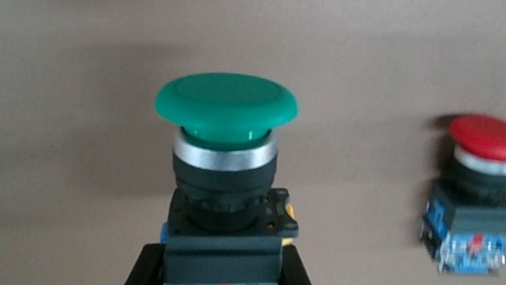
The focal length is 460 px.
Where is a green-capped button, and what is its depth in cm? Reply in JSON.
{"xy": [226, 109], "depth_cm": 11.7}
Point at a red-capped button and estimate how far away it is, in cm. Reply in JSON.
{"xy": [489, 138], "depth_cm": 21.2}
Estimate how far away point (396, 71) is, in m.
0.227
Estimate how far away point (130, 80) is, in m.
0.222
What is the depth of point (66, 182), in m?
0.237
